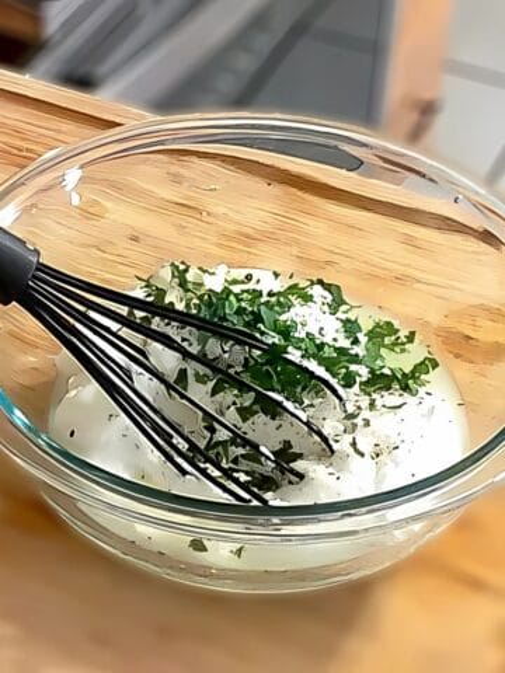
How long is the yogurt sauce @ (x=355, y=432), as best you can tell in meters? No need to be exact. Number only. 0.14
